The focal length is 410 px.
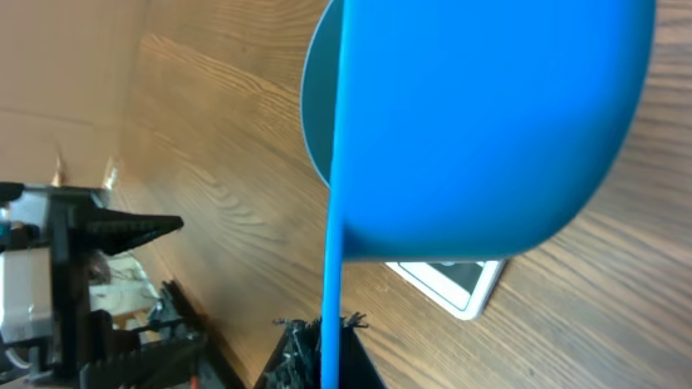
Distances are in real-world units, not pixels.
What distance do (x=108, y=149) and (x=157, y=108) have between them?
0.25 metres

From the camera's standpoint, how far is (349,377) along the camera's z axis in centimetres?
6.6

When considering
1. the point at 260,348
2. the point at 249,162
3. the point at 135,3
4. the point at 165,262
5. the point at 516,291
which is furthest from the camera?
the point at 135,3

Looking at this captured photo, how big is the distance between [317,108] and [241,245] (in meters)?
0.28

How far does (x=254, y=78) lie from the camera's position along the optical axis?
527mm

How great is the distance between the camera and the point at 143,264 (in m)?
0.76

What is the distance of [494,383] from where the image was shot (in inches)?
11.51

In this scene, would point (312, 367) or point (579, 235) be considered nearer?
point (312, 367)

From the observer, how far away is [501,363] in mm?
289

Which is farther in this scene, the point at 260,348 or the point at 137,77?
the point at 137,77

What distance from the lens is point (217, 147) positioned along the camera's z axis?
22.99 inches

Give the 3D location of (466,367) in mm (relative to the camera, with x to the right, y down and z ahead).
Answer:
(90, 129, 307)

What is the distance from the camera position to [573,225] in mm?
263

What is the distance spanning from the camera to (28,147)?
2.635 ft

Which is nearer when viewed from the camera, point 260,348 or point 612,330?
point 612,330

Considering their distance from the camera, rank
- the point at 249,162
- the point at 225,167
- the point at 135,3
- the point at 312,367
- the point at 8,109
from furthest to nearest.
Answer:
the point at 135,3, the point at 8,109, the point at 225,167, the point at 249,162, the point at 312,367

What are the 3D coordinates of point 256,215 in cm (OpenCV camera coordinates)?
(-11.2, 2.6, 50.7)

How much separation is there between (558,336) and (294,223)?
27.7 centimetres

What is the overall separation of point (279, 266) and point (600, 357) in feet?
1.05

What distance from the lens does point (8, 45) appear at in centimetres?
71.3

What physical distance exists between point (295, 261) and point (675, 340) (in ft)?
1.06

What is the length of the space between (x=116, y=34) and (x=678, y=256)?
961 mm

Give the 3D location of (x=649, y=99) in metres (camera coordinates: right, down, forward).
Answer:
(0.175, -0.055, 0.239)
